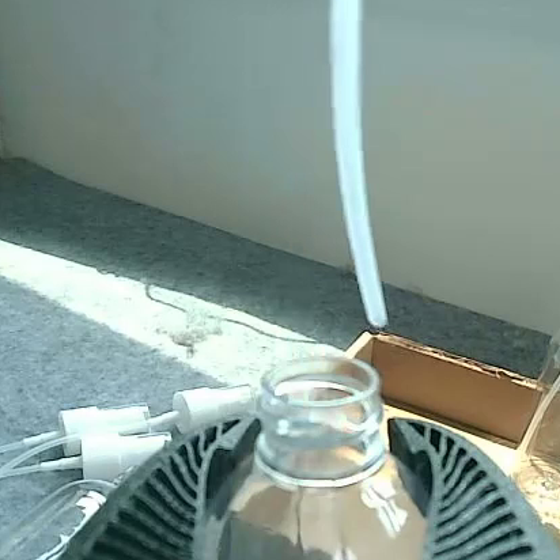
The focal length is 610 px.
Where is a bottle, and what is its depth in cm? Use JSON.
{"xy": [316, 526], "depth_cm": 10.2}
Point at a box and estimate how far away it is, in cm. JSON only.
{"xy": [481, 401], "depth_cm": 34.7}
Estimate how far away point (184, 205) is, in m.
0.60
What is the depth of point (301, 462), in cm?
10.3
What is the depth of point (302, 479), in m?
0.10
